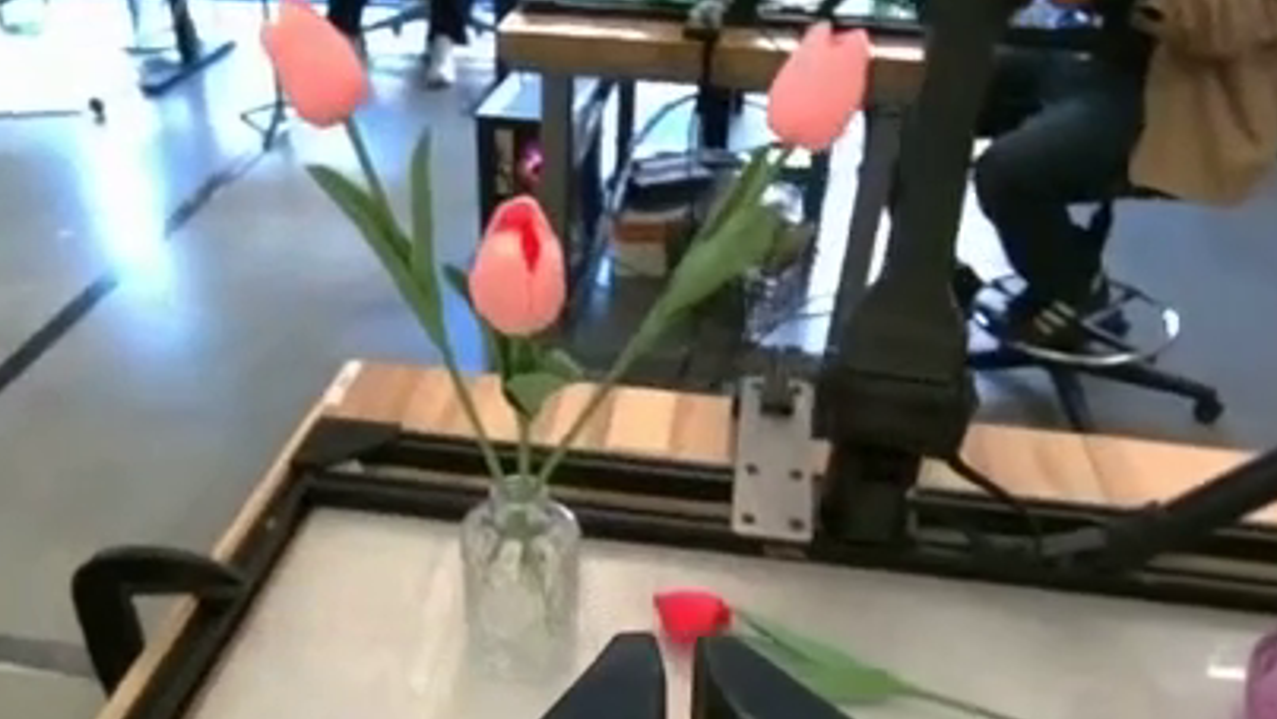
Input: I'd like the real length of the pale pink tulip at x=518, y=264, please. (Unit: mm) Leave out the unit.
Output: 42
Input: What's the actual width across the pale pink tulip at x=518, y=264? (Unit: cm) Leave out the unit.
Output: 2.8
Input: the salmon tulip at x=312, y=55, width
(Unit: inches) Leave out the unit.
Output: 1.2
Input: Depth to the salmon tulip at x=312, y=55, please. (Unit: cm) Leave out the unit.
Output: 40.0
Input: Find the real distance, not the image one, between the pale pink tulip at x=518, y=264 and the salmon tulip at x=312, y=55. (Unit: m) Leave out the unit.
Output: 0.164
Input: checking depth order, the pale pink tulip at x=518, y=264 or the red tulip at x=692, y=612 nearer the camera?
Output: pale pink tulip
